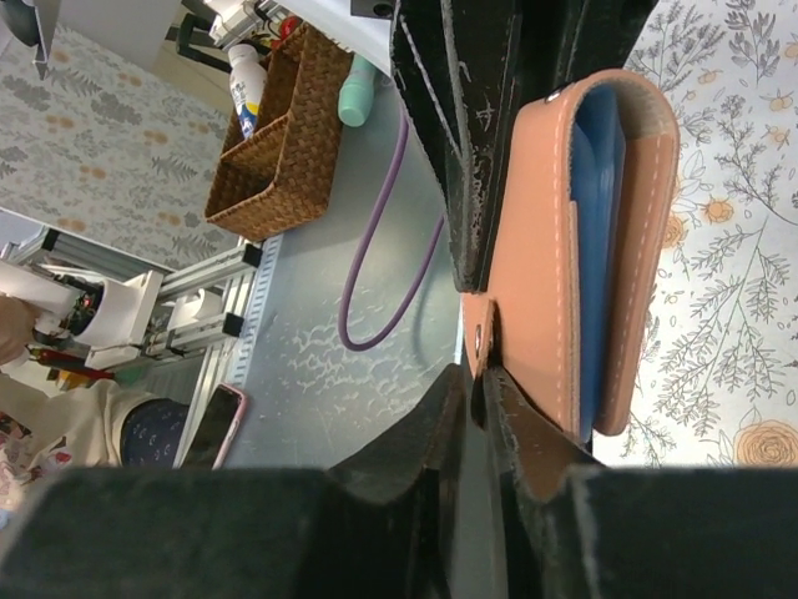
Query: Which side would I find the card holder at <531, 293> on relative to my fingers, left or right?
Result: I'm going with right.
